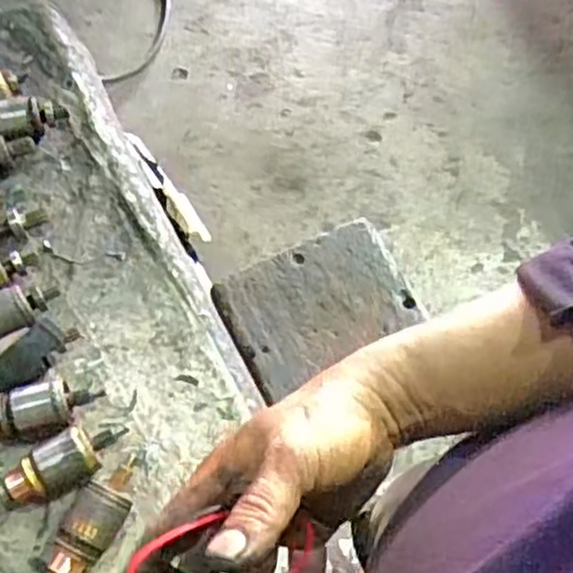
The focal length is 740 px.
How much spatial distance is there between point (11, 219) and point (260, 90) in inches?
37.27

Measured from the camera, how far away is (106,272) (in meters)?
0.900

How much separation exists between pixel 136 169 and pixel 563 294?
0.712 m

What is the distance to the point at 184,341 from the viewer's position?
862mm

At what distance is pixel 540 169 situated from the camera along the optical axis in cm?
163.6

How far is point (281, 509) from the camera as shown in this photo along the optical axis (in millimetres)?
324

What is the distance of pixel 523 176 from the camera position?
1.629 meters

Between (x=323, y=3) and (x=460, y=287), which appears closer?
(x=460, y=287)

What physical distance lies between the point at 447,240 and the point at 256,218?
404 millimetres

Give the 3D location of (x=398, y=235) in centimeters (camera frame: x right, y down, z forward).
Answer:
(23.4, -10.5, 154.3)

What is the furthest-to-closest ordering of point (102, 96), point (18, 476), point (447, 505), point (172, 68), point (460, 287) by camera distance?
point (172, 68) → point (460, 287) → point (102, 96) → point (18, 476) → point (447, 505)

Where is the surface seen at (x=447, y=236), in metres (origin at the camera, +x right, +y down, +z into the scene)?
(0.339, -0.104, 1.556)

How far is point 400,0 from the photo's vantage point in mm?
1839

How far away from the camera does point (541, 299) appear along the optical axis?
1.249 feet

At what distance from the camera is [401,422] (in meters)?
0.386

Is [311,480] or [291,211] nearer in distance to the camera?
[311,480]

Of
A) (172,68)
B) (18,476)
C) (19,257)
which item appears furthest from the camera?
(172,68)

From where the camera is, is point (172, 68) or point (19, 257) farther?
point (172, 68)

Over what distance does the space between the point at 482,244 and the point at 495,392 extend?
1212mm

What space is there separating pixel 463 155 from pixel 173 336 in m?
1.010

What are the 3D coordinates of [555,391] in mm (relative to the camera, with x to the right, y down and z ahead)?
(140, 55, 382)

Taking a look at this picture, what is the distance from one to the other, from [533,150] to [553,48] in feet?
1.019

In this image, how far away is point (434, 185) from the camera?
5.305 feet
